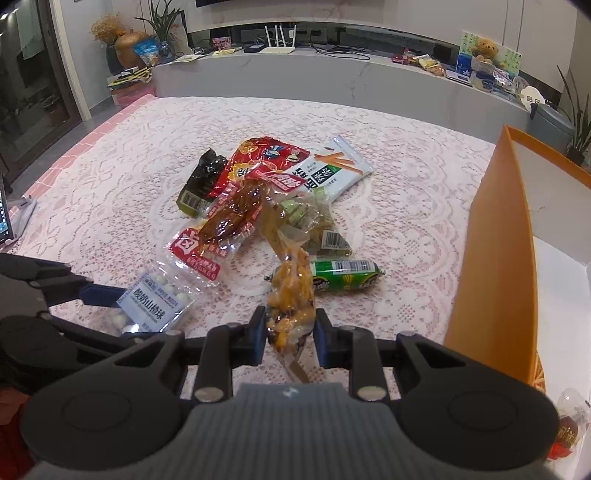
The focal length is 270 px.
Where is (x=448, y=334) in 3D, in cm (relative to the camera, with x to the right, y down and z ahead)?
(12.2, 6.6, 18.3)

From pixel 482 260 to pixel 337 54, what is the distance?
4.847ft

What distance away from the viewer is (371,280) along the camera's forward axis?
0.209 meters

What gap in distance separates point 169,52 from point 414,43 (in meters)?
1.648

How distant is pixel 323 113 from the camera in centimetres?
44.0

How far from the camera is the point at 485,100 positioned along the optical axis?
976 mm

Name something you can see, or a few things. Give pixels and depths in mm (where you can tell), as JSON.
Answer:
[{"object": "lace tablecloth", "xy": [111, 177]}, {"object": "orange box", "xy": [495, 239], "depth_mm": 156}]

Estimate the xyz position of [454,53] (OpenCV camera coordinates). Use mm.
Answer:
(926, -1118, 1070)

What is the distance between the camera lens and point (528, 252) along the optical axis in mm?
98

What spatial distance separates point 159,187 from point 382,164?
291mm

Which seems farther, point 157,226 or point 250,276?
point 157,226

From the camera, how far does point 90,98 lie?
1769mm

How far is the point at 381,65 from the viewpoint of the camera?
1106 mm

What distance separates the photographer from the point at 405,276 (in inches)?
8.98

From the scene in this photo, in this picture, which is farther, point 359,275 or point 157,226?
point 157,226

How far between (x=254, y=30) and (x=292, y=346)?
1.908m

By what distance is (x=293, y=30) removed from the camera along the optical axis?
1257mm

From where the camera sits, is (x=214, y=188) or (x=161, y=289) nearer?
(x=161, y=289)
